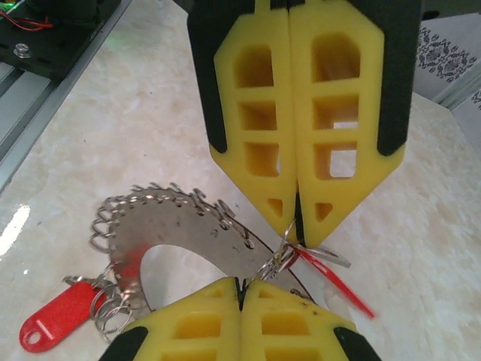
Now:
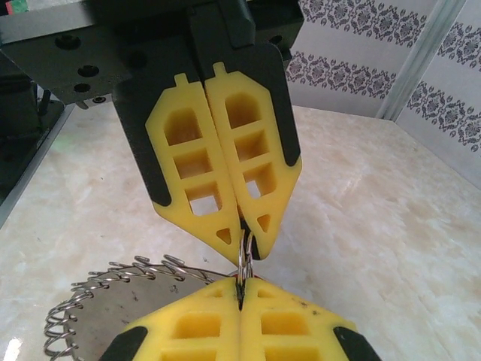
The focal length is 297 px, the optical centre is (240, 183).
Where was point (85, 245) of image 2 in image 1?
[127, 159]
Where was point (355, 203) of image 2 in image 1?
[388, 188]
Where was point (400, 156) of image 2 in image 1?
[445, 150]
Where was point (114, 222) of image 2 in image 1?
[158, 143]
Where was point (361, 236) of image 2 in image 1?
[385, 223]
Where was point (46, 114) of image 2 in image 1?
[103, 3]
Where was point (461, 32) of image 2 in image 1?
out of view
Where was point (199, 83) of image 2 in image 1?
moved
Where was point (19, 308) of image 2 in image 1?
[63, 205]
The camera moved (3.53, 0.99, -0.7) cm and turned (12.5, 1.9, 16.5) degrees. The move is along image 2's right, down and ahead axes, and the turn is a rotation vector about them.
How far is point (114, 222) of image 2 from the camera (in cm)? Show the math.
Match in image 1: (158, 143)
Lens distortion: small
Corrected for the turn = (158, 143) rotated by (-12.5, -1.9, -16.5) degrees = (148, 234)
Parallax in x = 148 - 114 = 34 px
Pixels from centre = 148 - 240 = -92 px
Depth = (focal length * move right - pixels from centre * move ahead) / parallax = (297 * 3.53 - (-92) * (-0.7)) / 34 = (1048.41 - 64.4) / 34 = 984.01 / 34 = 28.9 cm
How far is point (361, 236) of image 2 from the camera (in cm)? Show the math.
Match in image 1: (385, 223)
Lens distortion: small
Corrected for the turn = (385, 223) rotated by (-12.5, -1.9, -16.5) degrees = (393, 246)
Parallax in x = 393 - 361 = 32 px
Pixels from centre = 393 - 240 = 153 px
Depth = (focal length * move right - pixels from centre * move ahead) / parallax = (297 * 3.53 - 153 * (-0.7)) / 32 = (1048.41 - (-107.1)) / 32 = 1155.51 / 32 = 36.1 cm
